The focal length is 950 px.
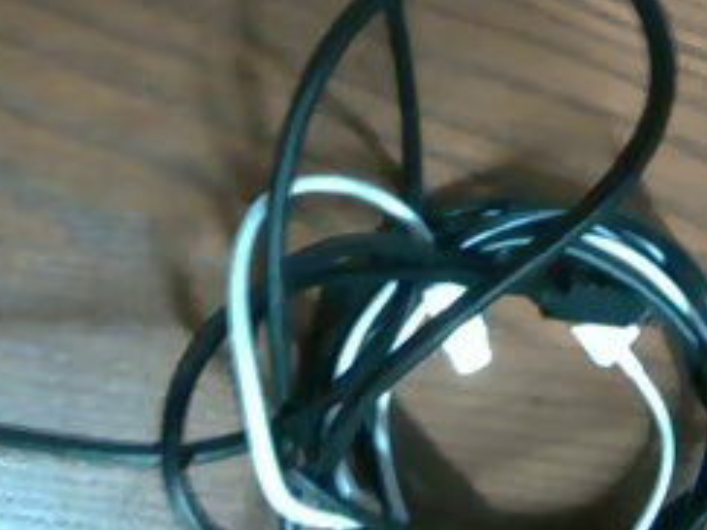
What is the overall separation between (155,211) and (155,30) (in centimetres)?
4.1

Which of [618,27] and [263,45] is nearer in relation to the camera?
[263,45]

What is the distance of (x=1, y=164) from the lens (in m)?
0.202

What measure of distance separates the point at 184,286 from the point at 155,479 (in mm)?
44

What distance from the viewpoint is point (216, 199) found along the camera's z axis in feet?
0.720

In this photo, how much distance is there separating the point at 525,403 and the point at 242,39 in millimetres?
119

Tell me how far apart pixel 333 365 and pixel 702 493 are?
0.346ft

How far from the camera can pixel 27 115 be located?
203mm

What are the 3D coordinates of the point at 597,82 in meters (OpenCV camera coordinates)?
(0.066, -0.049, 0.253)

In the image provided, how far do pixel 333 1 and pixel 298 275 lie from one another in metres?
0.070

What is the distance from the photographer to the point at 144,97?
21.1 centimetres

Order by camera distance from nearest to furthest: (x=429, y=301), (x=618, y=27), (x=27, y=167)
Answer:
1. (x=27, y=167)
2. (x=429, y=301)
3. (x=618, y=27)

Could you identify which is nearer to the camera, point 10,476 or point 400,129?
point 10,476

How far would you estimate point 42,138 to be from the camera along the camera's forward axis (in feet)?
0.670

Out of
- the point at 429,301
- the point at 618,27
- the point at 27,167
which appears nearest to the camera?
the point at 27,167

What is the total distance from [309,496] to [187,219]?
0.228 feet

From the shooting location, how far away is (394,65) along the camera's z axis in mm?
232

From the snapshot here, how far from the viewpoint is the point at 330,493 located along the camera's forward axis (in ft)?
0.625

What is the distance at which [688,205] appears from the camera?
266mm

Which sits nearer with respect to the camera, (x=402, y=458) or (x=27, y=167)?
(x=27, y=167)

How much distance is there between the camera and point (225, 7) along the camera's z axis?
0.216 m

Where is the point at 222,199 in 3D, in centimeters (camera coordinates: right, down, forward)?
(-3.1, -1.6, 22.0)

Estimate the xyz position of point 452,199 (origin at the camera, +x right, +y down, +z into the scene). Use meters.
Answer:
(0.025, -0.017, 0.241)
